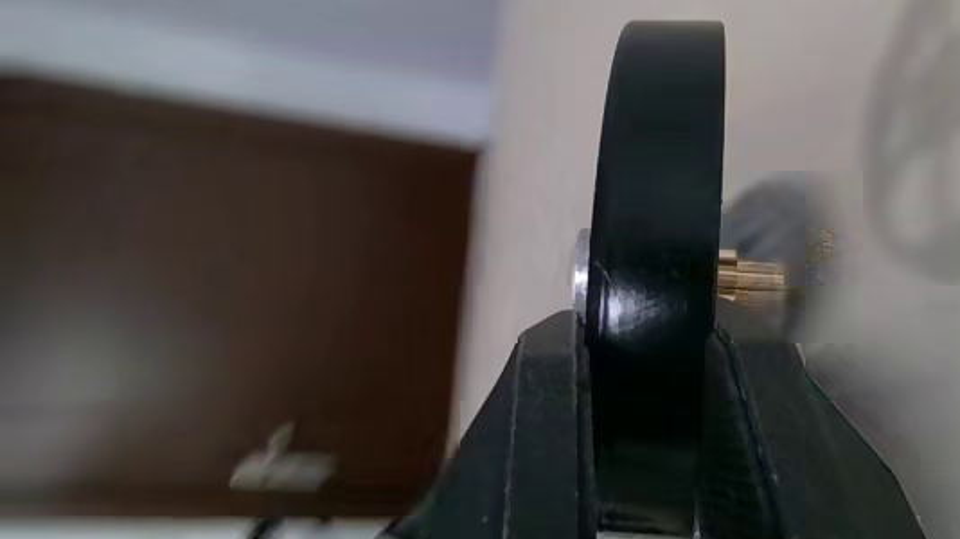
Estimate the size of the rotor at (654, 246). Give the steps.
True span ≈ 7.1 cm
Edge pixels: (638, 524), (667, 21)
Apparent span = √((667 - 638)² + (524 - 21)²) = 504 px
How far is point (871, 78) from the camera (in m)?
0.224
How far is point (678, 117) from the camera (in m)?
0.092
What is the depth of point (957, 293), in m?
0.187
